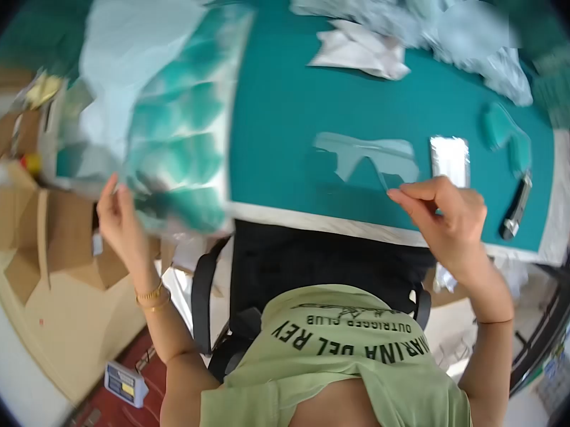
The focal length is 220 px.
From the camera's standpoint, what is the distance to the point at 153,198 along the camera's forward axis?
0.956 feet

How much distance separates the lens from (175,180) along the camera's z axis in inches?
10.69

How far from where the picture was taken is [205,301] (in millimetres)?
426

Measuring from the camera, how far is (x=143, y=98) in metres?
0.248

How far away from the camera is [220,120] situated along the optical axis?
0.249 meters

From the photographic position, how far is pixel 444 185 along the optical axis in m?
0.133

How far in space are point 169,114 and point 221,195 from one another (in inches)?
5.48

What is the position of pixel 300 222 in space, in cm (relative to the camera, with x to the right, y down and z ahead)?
(2.0, 1.2, 28.8)

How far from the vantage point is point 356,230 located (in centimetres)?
28.7

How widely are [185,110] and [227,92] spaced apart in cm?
6.2

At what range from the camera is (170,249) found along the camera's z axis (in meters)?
0.885

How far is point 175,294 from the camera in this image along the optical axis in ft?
3.300

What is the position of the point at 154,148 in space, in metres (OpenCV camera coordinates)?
(-0.185, -0.094, 0.264)

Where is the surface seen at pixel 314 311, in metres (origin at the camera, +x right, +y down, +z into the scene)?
(0.036, 0.116, 0.241)

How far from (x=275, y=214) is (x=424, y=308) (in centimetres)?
41.6
